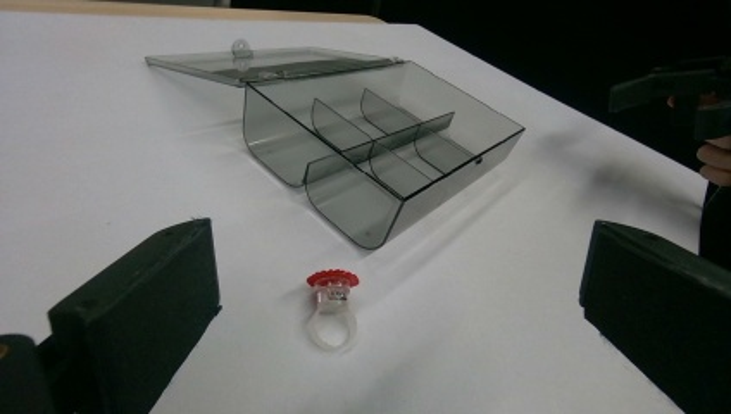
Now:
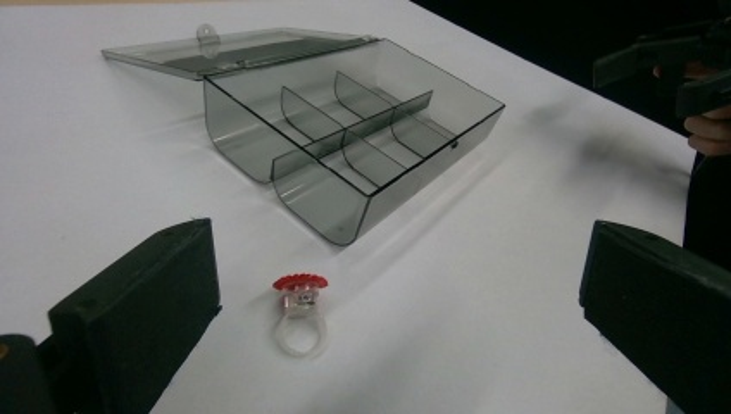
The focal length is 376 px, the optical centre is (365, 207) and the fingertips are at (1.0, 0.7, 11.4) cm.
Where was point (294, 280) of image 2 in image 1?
[328, 275]
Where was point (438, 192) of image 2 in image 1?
[460, 206]
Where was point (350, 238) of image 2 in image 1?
[379, 242]
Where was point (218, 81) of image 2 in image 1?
[260, 88]
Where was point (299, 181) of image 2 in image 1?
[330, 186]
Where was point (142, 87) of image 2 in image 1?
[181, 92]
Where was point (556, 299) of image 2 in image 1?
[570, 313]
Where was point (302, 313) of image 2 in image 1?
[332, 309]
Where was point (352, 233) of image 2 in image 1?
[381, 237]
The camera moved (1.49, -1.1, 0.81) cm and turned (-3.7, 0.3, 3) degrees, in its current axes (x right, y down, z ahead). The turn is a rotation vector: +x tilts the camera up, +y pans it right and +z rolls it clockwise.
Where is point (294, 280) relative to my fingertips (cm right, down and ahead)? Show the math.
Same point in image 1: (328, 275)
Lens distortion: small
With the camera's turn undone = (328, 275) rotated by (3.7, -0.3, -3) degrees = (329, 252)
Disparity in x = 329 - 294 = 35 px
Pixels from centre = 329 - 365 = -36 px
Depth = (focal length × move right - pixels from centre × move ahead) / disparity = (376 × 1.49 - (-36) × 0.81) / 35 = (560.24 - (-29.16)) / 35 = 589.4 / 35 = 16.8 cm
Right of the camera = (x - centre x) × depth / focal length = (294 - 365) × 16.8 / 376 = -3.2 cm
Down from the camera = (y - centre y) × depth / focal length = (280 - 207) × 16.8 / 376 = 3.3 cm
From the fingertips = (right, down, depth) - fingertips = (-3.2, 3.3, 16.8) - (1.0, 0.7, 11.4) = (-4.2, 2.6, 5.4) cm
Between the fingers? no
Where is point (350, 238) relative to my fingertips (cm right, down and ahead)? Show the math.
Same point in image 1: (379, 242)
Lens distortion: small
With the camera's turn undone = (379, 242) rotated by (3.7, -0.3, -3) degrees = (378, 217)
Disparity in x = 378 - 350 = 28 px
Pixels from centre = 378 - 365 = 13 px
Depth = (focal length × move right - pixels from centre × move ahead) / disparity = (376 × 1.49 - 13 × 0.81) / 28 = (560.24 - 10.53) / 28 = 549.71 / 28 = 19.6 cm
Right of the camera = (x - centre x) × depth / focal length = (350 - 365) × 19.6 / 376 = -0.8 cm
Down from the camera = (y - centre y) × depth / focal length = (238 - 207) × 19.6 / 376 = 1.6 cm
From the fingertips = (right, down, depth) - fingertips = (-0.8, 1.6, 19.6) - (1.0, 0.7, 11.4) = (-1.8, 0.9, 8.2) cm
Between the fingers? no
